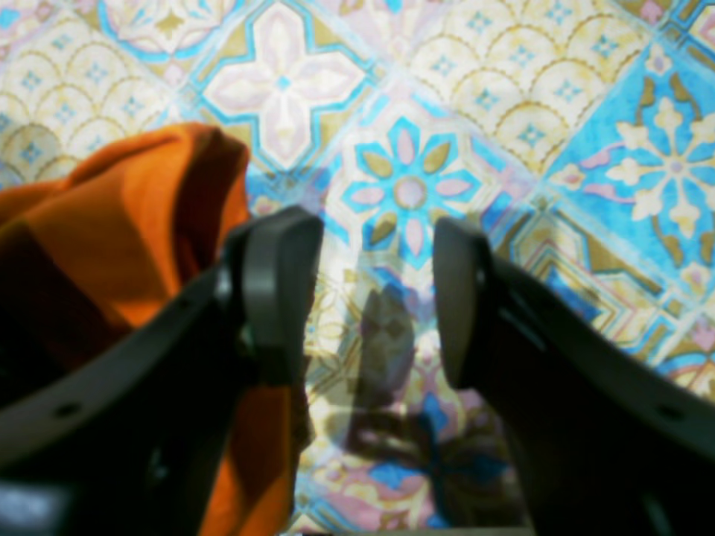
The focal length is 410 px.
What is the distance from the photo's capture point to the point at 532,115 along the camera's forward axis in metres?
0.200

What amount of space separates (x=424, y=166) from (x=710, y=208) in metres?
0.134

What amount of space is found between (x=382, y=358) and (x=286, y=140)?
0.121m

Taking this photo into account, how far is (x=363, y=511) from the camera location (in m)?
0.187

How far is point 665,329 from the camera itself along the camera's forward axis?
18.2 cm

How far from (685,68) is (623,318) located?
0.126m

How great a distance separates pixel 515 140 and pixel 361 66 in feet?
0.286

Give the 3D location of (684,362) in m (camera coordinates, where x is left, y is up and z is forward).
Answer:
(-0.146, -0.042, 0.179)

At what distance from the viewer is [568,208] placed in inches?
7.62

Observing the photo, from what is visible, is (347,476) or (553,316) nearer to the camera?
(553,316)

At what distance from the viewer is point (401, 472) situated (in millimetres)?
187

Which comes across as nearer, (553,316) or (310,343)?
(553,316)

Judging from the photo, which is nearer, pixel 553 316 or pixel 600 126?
pixel 553 316

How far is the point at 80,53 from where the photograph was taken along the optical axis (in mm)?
229

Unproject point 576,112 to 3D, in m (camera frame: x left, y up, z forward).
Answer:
(-0.107, 0.077, 0.198)

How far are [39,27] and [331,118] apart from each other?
180 mm

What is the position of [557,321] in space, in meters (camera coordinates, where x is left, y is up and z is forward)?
(-0.036, -0.010, 0.073)

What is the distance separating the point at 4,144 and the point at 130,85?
3.10 inches

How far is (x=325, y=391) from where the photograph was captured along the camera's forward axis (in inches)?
7.71

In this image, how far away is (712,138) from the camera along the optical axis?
18.9 centimetres

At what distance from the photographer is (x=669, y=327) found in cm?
18.2
